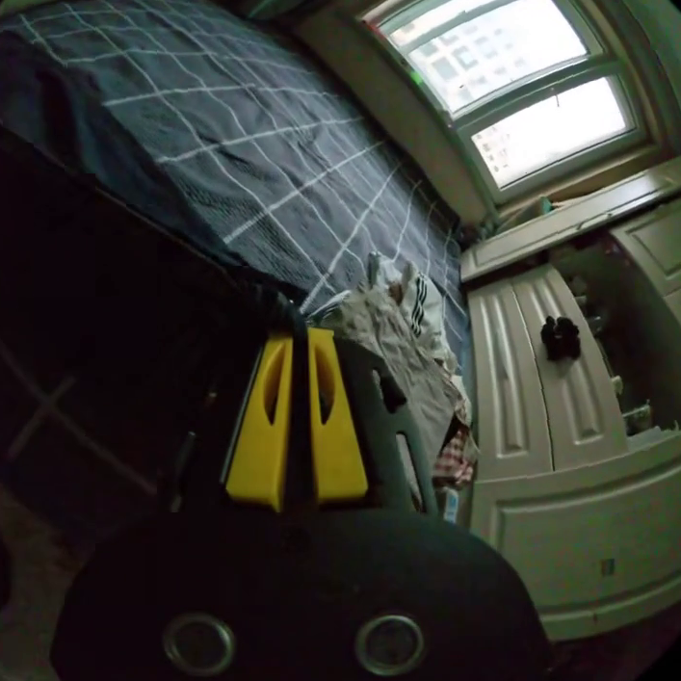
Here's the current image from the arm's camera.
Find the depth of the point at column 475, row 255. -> approx. 1.95 m
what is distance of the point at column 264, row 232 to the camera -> approx. 0.65 m
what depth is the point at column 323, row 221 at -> approx. 0.87 m
